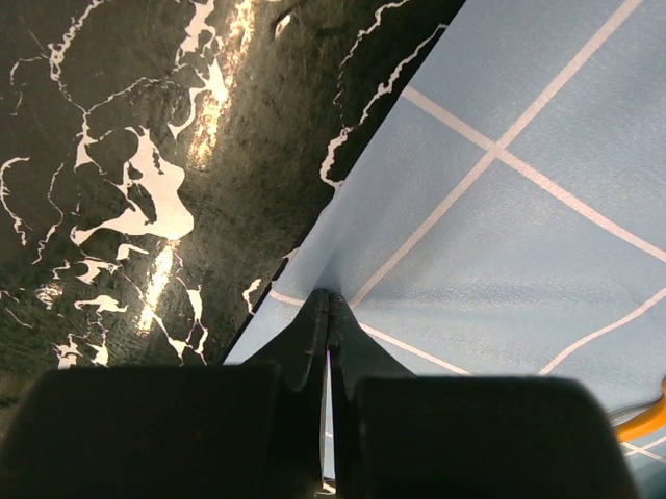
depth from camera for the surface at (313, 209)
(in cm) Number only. 12.8
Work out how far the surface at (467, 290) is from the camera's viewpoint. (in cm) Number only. 14.2
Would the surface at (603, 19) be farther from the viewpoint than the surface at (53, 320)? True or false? false
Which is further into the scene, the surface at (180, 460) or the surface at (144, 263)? surface at (144, 263)
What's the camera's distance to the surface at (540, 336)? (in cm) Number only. 15.3
